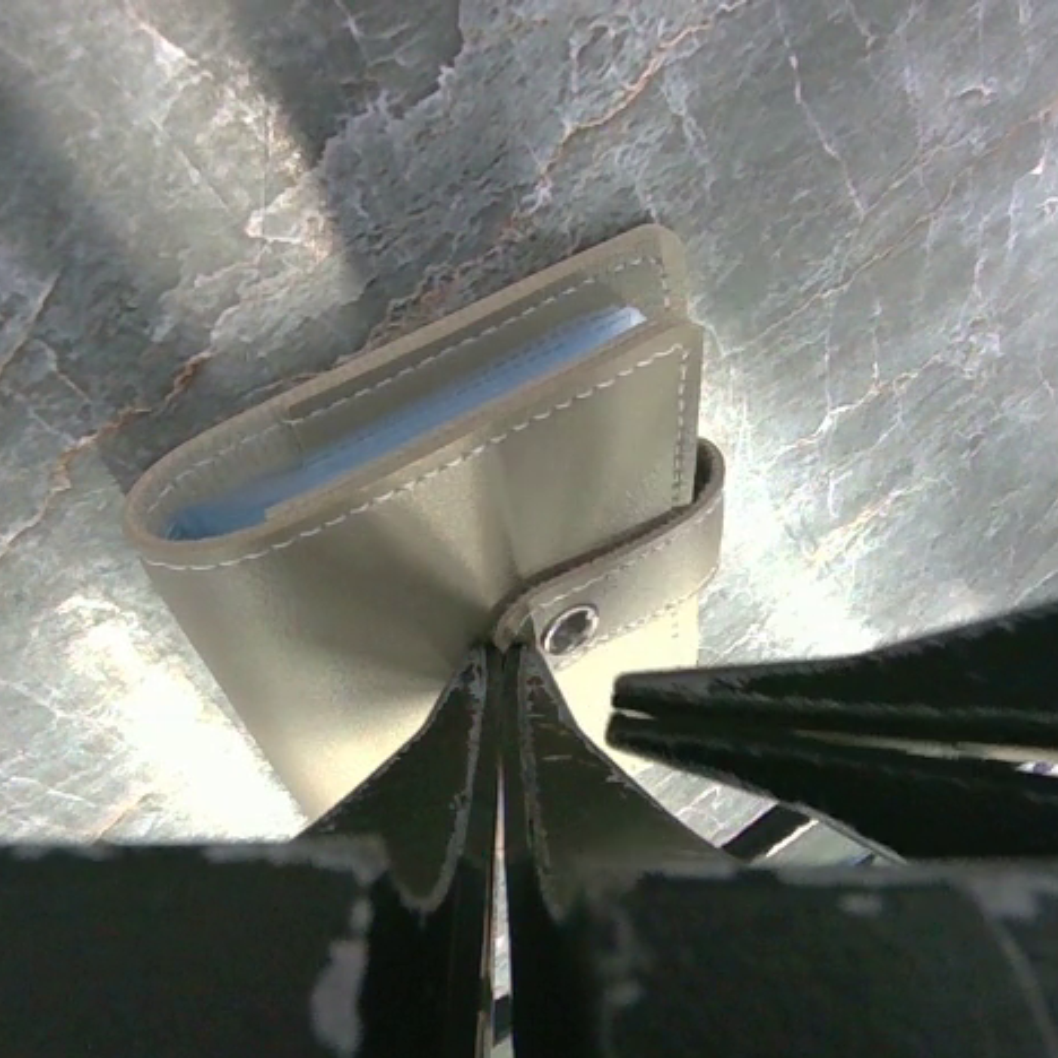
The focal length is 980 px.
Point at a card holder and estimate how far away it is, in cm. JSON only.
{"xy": [462, 496], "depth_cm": 12.0}
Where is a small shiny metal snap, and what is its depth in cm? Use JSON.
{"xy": [568, 631], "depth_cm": 14.8}
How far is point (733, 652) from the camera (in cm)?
22.5
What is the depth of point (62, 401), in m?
0.106
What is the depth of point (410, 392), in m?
0.124
